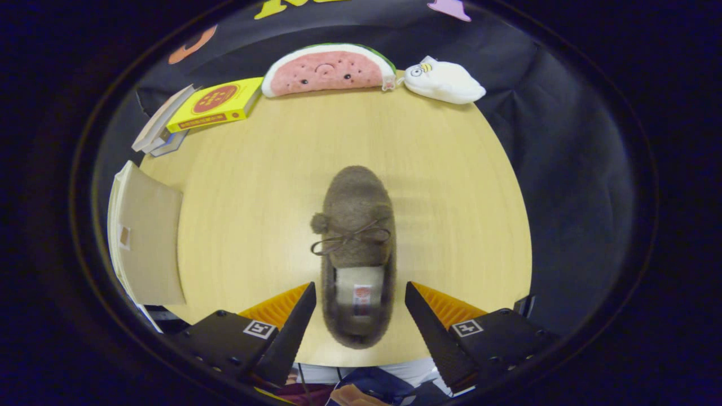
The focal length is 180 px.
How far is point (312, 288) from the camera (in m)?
0.14
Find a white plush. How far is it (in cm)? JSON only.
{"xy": [445, 82], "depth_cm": 27.8}
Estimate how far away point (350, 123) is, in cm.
31.1
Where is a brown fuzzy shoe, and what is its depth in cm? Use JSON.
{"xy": [357, 254], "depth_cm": 15.8}
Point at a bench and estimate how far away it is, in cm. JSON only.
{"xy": [451, 197], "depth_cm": 27.3}
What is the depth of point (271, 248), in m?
0.22
